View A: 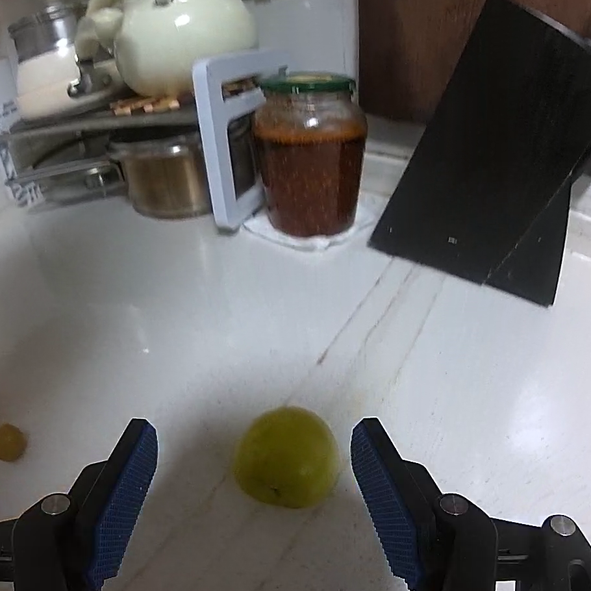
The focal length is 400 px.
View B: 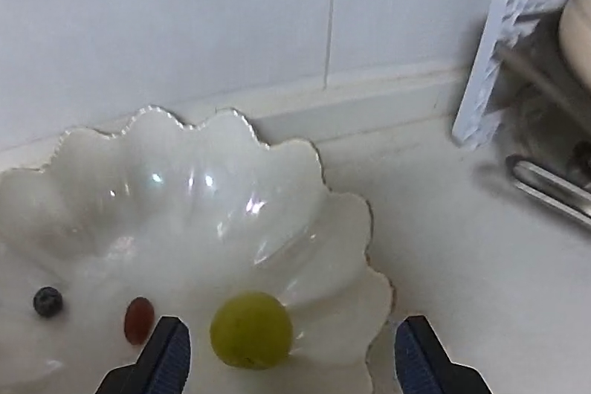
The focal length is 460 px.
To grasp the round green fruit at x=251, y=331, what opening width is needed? 4.8cm
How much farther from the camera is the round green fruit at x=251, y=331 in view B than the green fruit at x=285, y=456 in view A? 8.8cm
